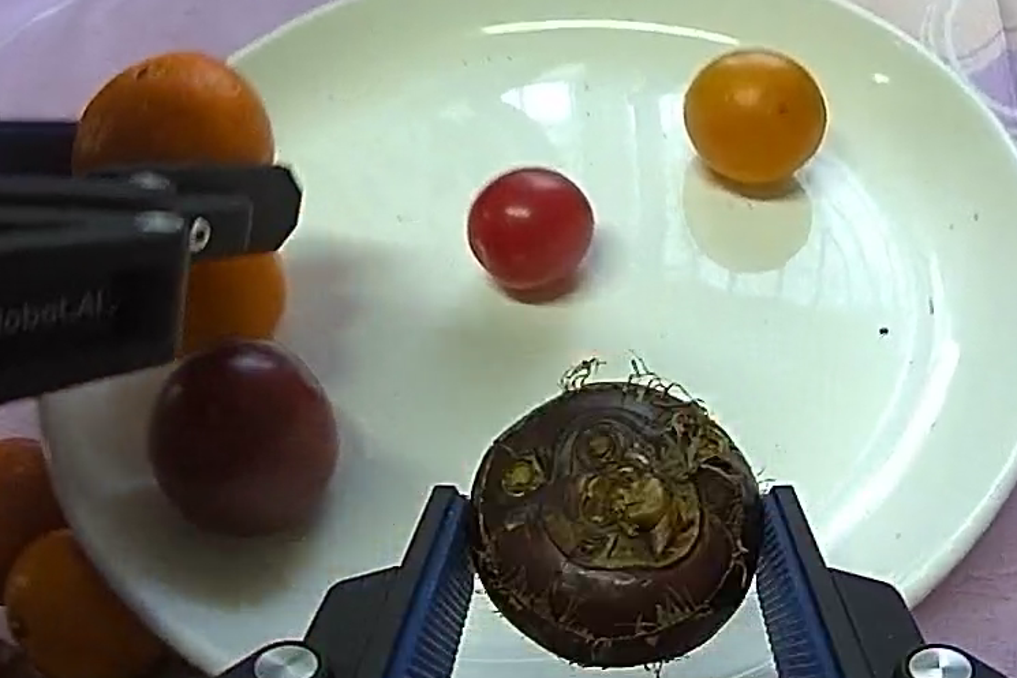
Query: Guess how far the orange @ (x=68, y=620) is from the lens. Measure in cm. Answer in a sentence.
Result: Along the camera's viewing axis, the orange @ (x=68, y=620) is 13 cm out.
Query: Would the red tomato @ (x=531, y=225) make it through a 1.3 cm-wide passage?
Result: no
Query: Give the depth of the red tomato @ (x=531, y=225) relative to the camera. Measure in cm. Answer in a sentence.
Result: In camera coordinates, the red tomato @ (x=531, y=225) has a depth of 20 cm.
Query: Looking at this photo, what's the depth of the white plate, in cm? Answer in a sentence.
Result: The distance from the camera to the white plate is 20 cm.
